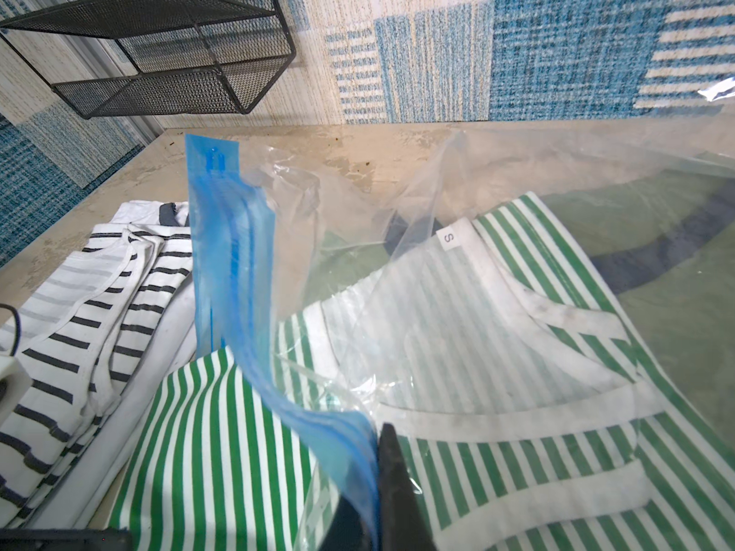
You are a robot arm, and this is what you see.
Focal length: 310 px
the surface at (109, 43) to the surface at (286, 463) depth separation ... 33.6 centimetres.
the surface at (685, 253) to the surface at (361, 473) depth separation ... 12.1 centimetres.
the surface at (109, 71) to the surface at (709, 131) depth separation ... 28.1 centimetres.
